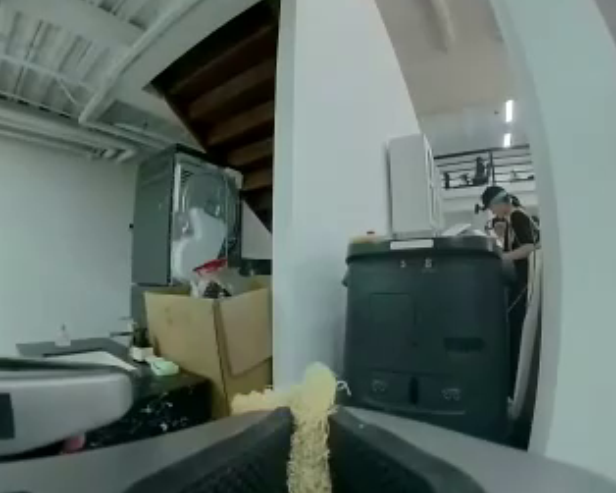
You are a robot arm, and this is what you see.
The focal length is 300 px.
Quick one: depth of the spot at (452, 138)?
roughly 504.7 centimeters
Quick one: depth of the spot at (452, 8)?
roughly 312.3 centimeters
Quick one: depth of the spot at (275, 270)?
roughly 108.5 centimeters
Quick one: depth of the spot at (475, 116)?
roughly 465.5 centimeters
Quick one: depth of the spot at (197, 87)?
roughly 208.1 centimeters
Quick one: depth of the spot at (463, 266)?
roughly 82.3 centimeters
